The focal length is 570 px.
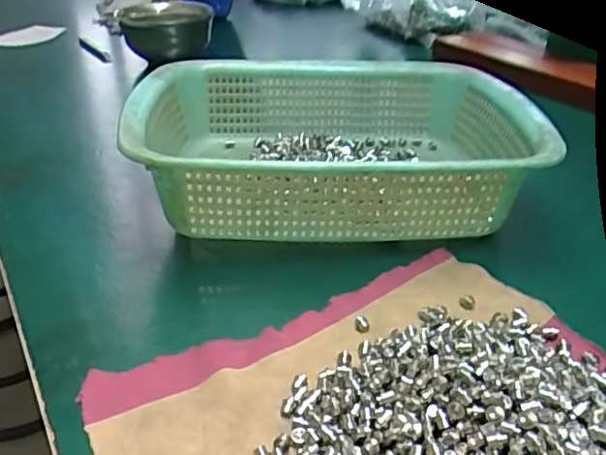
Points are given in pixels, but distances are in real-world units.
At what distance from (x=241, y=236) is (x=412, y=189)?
11.9 cm

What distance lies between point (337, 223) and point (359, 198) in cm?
2.4

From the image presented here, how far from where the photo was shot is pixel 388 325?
0.334 metres

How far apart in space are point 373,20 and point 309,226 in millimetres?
605

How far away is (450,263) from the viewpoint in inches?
15.12

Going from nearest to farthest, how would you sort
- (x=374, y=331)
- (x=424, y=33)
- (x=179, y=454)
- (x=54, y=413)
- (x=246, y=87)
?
(x=179, y=454) → (x=54, y=413) → (x=374, y=331) → (x=246, y=87) → (x=424, y=33)

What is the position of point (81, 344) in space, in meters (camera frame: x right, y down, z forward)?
(-0.128, 0.067, 0.327)

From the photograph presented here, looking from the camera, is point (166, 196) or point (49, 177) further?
point (49, 177)

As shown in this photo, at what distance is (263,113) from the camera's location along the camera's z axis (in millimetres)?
532

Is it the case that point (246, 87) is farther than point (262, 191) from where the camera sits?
Yes

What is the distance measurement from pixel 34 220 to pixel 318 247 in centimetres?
23.0

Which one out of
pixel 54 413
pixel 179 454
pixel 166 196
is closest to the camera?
pixel 179 454

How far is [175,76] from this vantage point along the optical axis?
495 mm

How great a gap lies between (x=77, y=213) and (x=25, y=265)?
74 mm

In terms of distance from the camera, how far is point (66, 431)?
277 mm

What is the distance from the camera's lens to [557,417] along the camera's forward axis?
0.801ft

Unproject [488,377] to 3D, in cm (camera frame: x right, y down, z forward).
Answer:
(8.6, 7.0, 26.4)

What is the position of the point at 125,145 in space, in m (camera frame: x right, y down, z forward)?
(-0.109, -0.050, 0.347)

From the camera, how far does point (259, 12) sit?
1018 millimetres

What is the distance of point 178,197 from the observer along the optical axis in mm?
365

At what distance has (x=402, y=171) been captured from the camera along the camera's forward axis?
1.134 feet

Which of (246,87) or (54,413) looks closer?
(54,413)

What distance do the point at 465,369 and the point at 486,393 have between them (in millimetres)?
17
